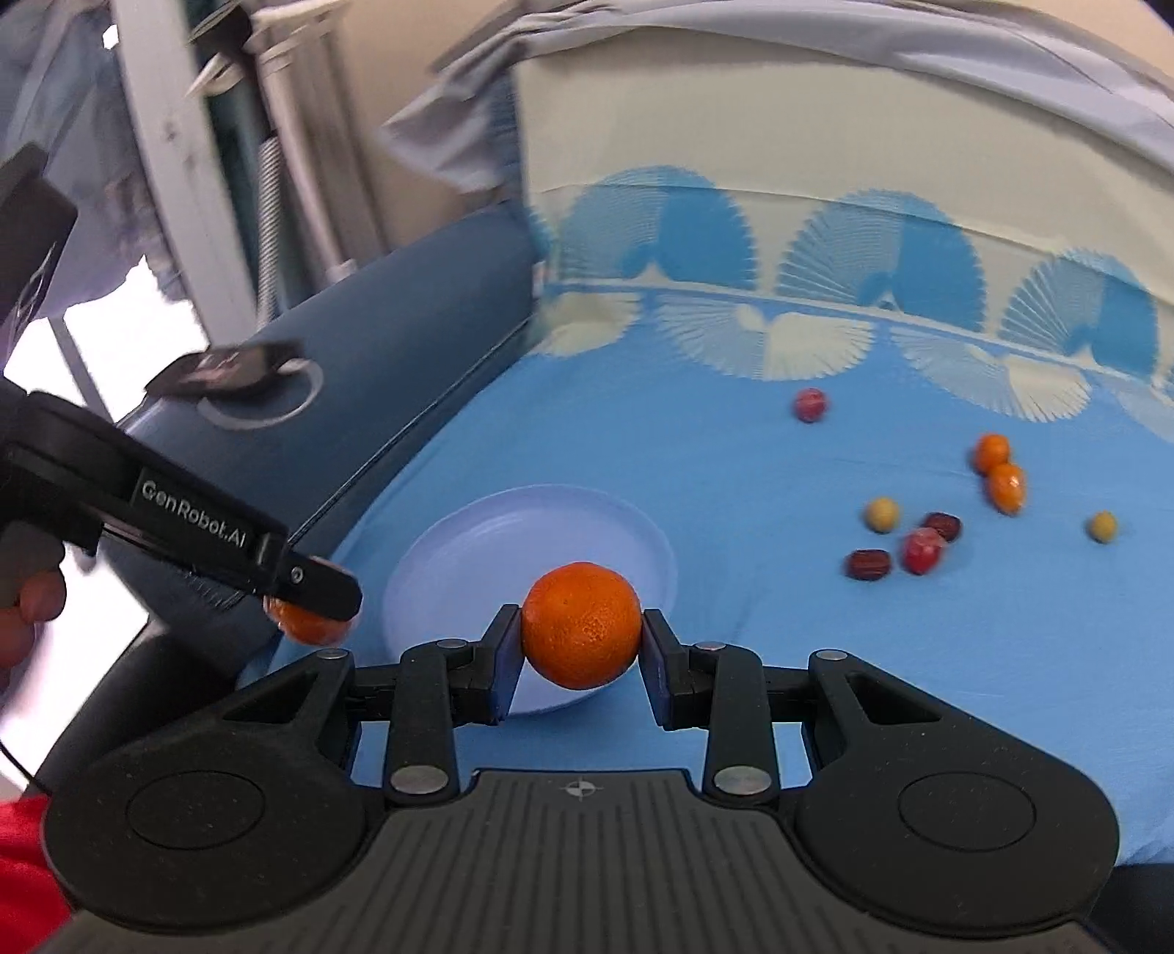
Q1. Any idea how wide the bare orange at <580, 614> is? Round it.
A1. I'd say 3 cm.

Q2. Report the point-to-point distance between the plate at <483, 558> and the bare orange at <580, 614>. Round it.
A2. My estimate is 29 cm.

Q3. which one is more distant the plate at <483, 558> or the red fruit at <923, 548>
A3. I'd go with the plate.

